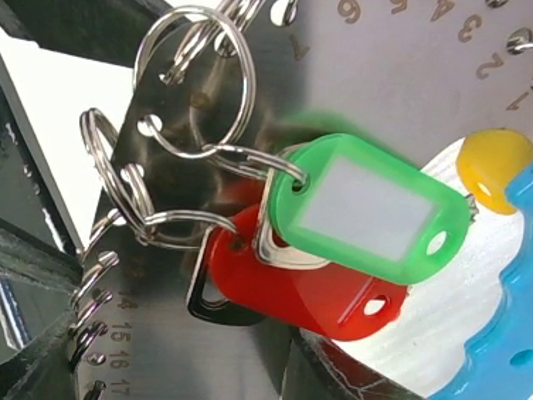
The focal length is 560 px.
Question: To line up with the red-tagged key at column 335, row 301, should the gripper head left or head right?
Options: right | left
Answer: right

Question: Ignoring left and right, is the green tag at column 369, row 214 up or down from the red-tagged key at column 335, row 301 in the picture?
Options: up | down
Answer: up

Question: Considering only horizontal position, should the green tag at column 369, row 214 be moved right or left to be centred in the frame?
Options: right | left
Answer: left

